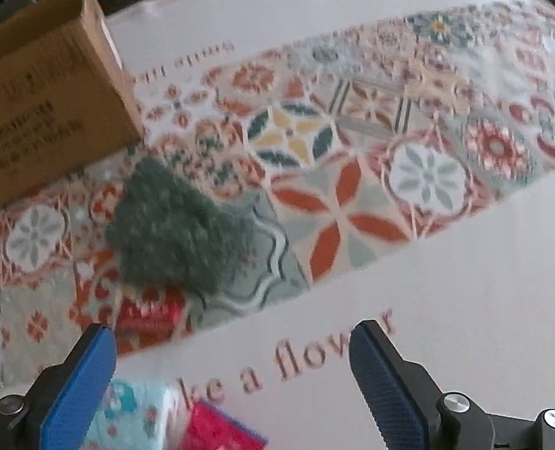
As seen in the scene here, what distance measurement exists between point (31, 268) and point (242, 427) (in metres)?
0.249

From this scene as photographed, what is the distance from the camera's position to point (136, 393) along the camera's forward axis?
217 mm

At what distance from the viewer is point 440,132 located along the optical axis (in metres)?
0.337

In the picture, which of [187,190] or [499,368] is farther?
[187,190]

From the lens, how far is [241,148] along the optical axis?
1.150ft

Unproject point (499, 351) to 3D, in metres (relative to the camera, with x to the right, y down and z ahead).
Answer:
(0.165, 0.091, 0.233)

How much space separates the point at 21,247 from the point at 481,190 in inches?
17.38

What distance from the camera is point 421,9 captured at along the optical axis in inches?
18.00

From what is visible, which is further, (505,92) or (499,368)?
(505,92)

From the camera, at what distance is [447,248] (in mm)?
278

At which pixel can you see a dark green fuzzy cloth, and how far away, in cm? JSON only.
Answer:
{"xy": [176, 234], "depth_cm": 27.9}

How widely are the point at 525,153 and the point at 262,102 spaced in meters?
0.279

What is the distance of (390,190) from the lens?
0.310m

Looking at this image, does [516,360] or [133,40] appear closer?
[516,360]

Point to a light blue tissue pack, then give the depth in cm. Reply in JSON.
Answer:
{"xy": [136, 421], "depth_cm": 20.7}

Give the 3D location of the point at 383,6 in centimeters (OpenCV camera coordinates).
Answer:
(16.2, -31.2, 46.7)

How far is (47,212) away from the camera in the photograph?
0.338 meters

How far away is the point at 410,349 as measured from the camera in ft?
0.799

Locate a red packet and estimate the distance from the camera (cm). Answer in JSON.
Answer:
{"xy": [149, 317], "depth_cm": 25.5}

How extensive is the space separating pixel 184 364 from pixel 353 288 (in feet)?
0.436
